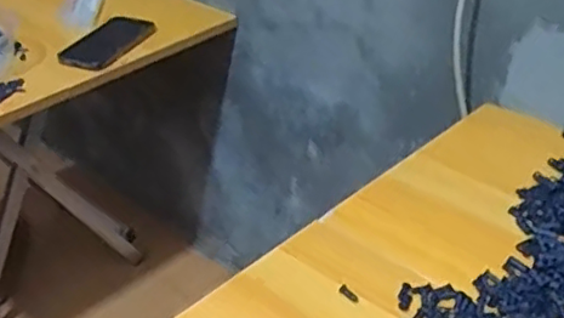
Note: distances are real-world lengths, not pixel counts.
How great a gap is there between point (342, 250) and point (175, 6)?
0.573 metres

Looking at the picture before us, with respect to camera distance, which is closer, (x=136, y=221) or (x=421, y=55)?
(x=421, y=55)

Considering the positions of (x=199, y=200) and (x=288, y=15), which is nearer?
(x=288, y=15)

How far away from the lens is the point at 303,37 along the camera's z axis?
3.309 ft

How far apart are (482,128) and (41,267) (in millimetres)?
834

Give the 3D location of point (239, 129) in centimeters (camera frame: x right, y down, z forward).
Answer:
(-7.1, -4.9, 117.8)

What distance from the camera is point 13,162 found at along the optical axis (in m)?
1.075

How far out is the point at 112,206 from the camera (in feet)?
5.488

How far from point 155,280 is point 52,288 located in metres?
0.190

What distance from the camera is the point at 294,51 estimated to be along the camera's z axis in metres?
1.037

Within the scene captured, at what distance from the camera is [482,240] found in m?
0.623

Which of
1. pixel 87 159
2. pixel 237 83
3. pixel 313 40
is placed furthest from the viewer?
pixel 87 159

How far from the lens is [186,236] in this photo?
4.421ft

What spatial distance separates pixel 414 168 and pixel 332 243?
147mm

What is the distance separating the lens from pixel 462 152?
747mm

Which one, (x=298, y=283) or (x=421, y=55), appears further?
(x=421, y=55)

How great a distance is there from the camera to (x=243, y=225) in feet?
4.035

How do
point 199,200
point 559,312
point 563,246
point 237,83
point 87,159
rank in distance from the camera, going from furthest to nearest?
point 87,159 > point 199,200 > point 237,83 > point 563,246 > point 559,312

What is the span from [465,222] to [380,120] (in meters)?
0.340

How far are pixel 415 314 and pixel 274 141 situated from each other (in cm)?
61.6

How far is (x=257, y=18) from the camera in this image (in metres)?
1.030

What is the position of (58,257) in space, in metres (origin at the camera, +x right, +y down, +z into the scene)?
(-0.412, 0.182, 1.263)

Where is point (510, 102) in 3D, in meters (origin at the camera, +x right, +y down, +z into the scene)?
(0.251, -0.061, 0.828)
